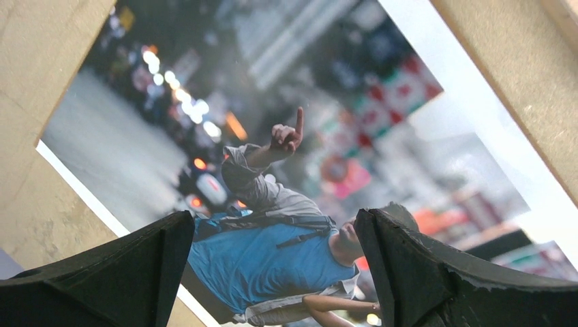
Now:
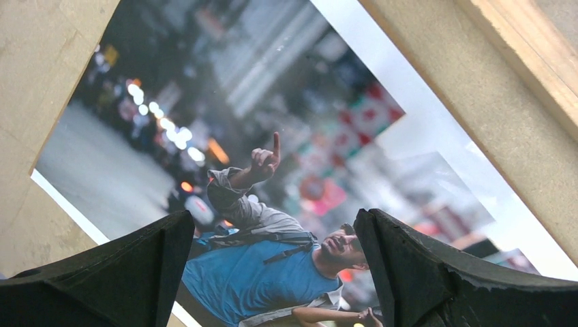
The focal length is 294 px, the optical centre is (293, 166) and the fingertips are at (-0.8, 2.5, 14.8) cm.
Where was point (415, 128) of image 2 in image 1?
[453, 107]
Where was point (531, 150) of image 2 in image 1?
out of view
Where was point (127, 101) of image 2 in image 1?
[142, 70]
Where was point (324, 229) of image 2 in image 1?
[344, 213]
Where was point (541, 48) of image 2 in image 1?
out of view
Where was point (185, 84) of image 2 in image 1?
[205, 52]
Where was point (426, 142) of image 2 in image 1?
[463, 122]
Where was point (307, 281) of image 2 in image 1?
[321, 268]
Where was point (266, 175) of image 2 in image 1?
[285, 153]
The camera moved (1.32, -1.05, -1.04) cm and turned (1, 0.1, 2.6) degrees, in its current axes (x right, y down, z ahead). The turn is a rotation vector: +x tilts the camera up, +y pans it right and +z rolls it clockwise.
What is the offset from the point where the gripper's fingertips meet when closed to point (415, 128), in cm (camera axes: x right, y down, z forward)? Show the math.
Match in image 1: (453, 107)
Lens distortion: small
Without the rotation = (453, 107) rotated by (-1, -0.1, -2.6) degrees = (449, 105)
Disparity in x = 449 - 415 = 34 px
Pixels from centre = 449 - 293 = 156 px
Depth = (focal length × move right - pixels from centre × move ahead) / disparity = (294 × 1.32 - 156 × (-1.04)) / 34 = (388.08 - (-162.24)) / 34 = 550.32 / 34 = 16.2 cm
Right of the camera = (x - centre x) × depth / focal length = (415 - 293) × 16.2 / 294 = 6.7 cm
Down from the camera = (y - centre y) × depth / focal length = (128 - 166) × 16.2 / 294 = -2.1 cm
Offset = (right, down, depth) - fingertips = (6.7, -2.1, 16.2) - (-0.8, 2.5, 14.8) = (7.5, -4.6, 1.4) cm
Between the fingers? no
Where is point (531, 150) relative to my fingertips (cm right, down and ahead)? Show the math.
Match in image 1: out of view, so can't triangulate
Depth by eye ≈ 15.2 cm
Right of the camera ≈ 12.5 cm
Down from the camera ≈ -0.8 cm
Offset = (right, down, depth) - fingertips = (12.5, -0.8, 15.2) - (-0.8, 2.5, 14.8) = (13.3, -3.3, 0.4) cm
Between the fingers? no
